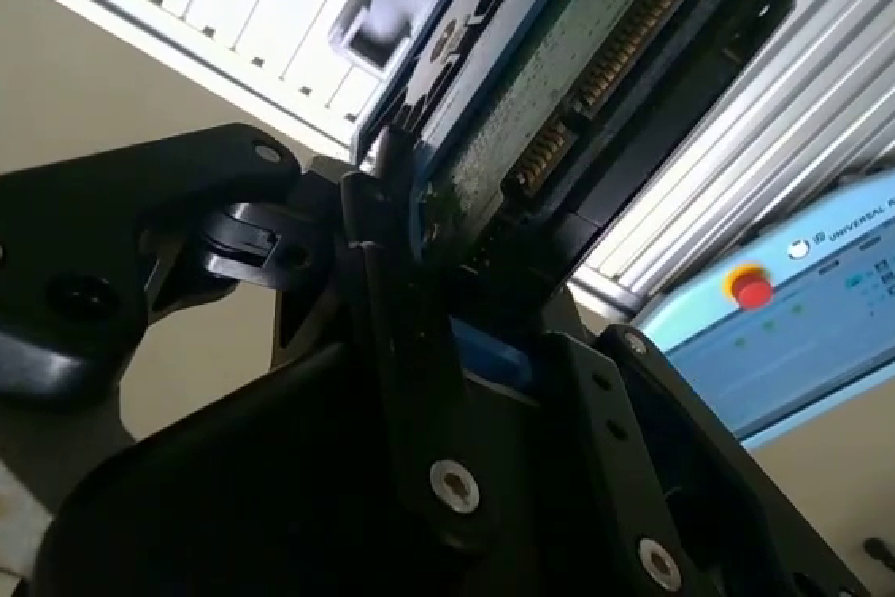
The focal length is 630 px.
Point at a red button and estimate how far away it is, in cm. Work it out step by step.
Pixel: (751, 288)
Edges: (732, 291), (772, 291)
Apparent size = 772 − 732 = 40 px
True size ≈ 3.1 cm
Depth = focal length × true size ÷ apparent size = 630 × 3.1 ÷ 40 = 48.8 cm
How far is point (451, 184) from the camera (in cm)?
12.6
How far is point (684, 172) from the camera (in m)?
0.51
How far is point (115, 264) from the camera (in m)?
0.08
